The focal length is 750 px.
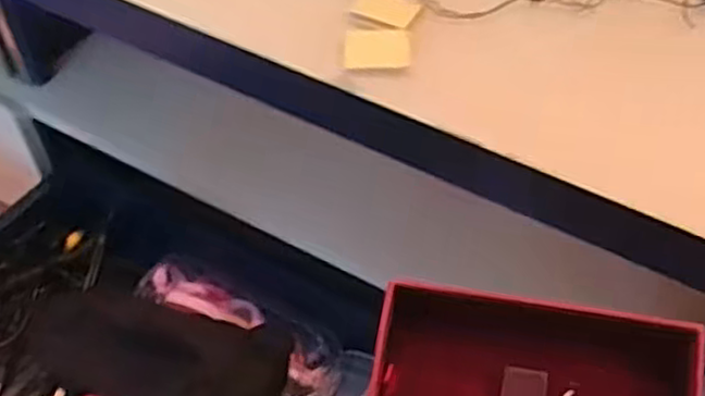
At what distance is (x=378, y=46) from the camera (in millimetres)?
375

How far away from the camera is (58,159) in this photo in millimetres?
650

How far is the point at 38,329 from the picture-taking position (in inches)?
23.83

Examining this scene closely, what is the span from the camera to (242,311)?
592 millimetres

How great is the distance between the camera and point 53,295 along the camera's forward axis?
614 millimetres

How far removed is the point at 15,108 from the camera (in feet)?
2.04

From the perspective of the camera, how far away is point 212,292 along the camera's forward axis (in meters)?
0.59

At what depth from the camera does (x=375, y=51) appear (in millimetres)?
372
